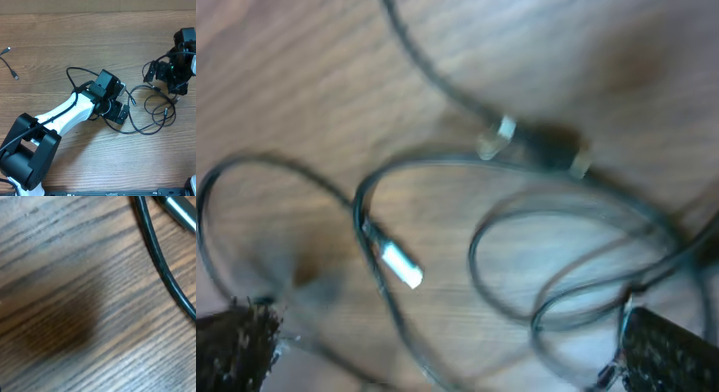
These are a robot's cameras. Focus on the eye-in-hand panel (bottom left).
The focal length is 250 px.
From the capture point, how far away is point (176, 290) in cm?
11.9

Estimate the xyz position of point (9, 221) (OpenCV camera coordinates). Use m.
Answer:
(-0.036, -0.029, 0.104)

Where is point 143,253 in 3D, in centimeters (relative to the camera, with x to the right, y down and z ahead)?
(2.2, -1.9, 11.8)

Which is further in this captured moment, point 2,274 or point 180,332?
point 180,332

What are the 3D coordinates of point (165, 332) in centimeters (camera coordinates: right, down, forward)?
(3.5, 2.0, 12.5)

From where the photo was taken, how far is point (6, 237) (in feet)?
0.34

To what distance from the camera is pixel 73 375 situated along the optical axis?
116 millimetres

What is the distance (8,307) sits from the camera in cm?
10.7

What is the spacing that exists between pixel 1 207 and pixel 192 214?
85 mm

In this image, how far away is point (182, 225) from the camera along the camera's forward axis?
0.12 m

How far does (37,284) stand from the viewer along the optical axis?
0.357ft

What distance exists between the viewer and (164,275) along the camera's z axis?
119 millimetres

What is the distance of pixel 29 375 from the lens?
111mm

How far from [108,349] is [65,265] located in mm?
44

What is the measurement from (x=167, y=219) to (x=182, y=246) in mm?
15

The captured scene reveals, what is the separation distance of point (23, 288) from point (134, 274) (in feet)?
0.17

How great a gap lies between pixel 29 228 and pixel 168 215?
0.214ft

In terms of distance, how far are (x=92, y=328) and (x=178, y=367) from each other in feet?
0.17

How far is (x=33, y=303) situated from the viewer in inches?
4.29
